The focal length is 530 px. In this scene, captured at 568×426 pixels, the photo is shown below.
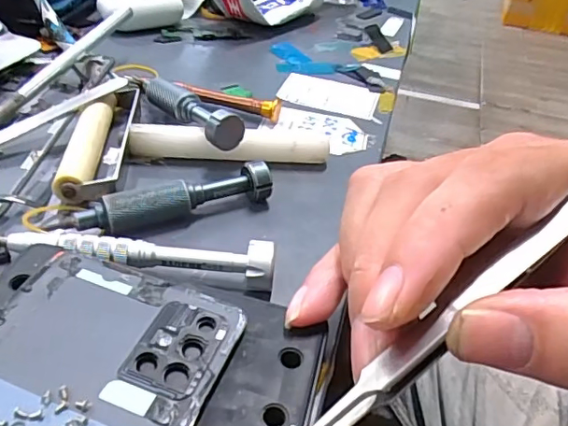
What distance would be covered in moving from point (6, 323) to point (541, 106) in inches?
83.41

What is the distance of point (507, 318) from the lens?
13.0cm

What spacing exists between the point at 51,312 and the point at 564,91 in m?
2.274

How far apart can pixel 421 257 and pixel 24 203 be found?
16.8 cm

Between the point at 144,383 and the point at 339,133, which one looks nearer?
the point at 144,383

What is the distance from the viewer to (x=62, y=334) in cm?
15.8

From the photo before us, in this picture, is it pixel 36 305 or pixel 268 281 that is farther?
pixel 268 281

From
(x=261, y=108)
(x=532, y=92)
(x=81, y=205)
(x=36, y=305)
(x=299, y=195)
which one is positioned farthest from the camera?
(x=532, y=92)

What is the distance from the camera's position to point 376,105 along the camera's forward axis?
325mm

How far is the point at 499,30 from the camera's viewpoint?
2.604 metres

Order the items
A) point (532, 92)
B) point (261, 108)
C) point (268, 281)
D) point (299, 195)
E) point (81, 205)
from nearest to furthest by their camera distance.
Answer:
point (268, 281) → point (81, 205) → point (299, 195) → point (261, 108) → point (532, 92)

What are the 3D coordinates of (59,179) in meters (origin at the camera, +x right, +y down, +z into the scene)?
(-0.095, -0.014, 0.221)

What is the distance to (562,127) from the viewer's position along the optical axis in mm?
1843

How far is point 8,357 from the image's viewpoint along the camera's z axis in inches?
5.86

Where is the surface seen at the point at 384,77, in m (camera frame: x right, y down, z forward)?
(0.067, -0.091, 0.360)

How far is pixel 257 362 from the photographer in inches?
6.27

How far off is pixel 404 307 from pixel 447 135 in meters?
1.723

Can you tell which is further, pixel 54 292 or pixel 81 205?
pixel 81 205

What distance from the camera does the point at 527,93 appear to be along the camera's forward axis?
2.072 meters

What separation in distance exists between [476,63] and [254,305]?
231.4 centimetres

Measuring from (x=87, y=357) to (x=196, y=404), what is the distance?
36mm

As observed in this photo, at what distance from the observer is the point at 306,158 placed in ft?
0.873

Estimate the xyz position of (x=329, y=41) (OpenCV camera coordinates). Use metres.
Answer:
(0.034, -0.129, 0.402)
